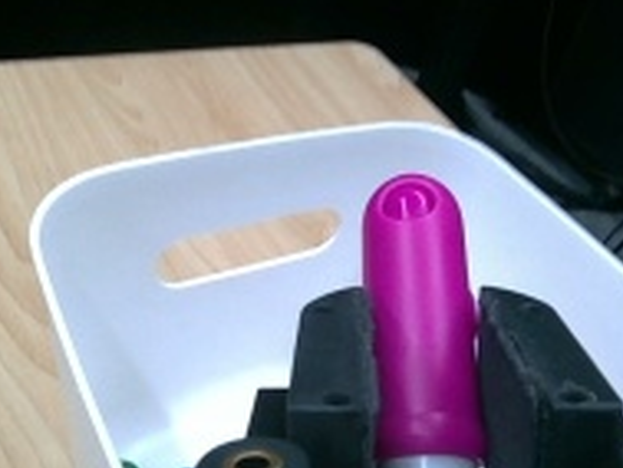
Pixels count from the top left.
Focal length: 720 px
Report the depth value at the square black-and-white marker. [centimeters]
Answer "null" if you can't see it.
null
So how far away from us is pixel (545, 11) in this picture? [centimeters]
147.6 centimetres
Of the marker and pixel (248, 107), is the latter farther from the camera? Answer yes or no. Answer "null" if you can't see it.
Yes
